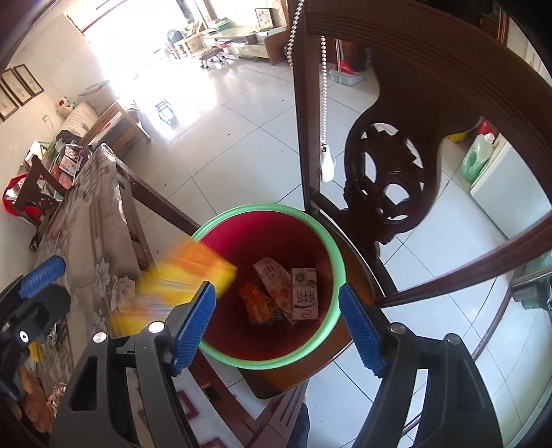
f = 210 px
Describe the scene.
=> A dark gripper reaches in from the bottom of the view above a round, green-rimmed container with a red inside that holds a few packages. A blurry yellow item is near the left finger, beside a brown patterned surface. Dark carved wooden furniture stands on a pale tiled floor, with more household items in the background.
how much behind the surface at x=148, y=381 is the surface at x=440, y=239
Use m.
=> 0.793 meters
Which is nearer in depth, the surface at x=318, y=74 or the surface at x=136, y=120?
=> the surface at x=318, y=74
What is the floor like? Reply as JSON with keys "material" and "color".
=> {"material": "tile", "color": "pale grey"}
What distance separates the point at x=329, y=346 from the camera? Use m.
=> 0.441 meters
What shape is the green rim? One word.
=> Round
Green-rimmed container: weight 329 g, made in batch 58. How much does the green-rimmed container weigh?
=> The green-rimmed container weighs 329 g.
